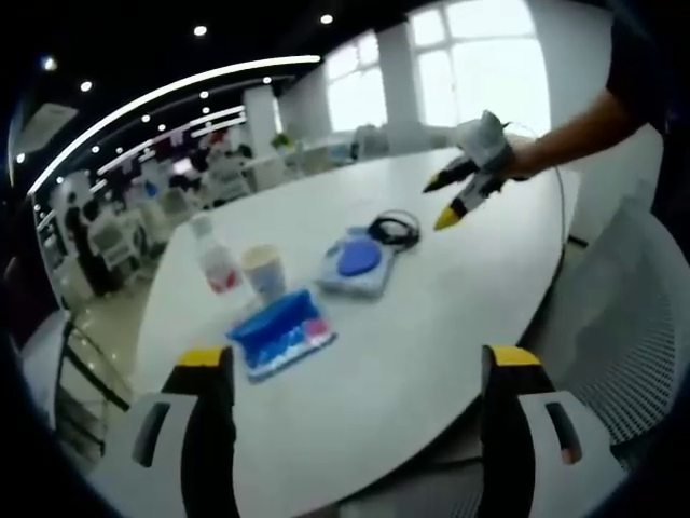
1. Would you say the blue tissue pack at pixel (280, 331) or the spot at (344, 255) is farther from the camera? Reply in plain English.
It would be the spot at (344, 255).
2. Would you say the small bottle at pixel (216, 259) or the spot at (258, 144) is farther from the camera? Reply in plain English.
It would be the spot at (258, 144).
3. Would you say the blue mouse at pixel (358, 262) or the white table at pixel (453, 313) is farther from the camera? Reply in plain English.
It would be the blue mouse.
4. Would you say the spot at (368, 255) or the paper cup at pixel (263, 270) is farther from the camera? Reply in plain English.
It would be the spot at (368, 255).
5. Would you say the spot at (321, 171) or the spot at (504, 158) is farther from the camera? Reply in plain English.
It would be the spot at (321, 171).
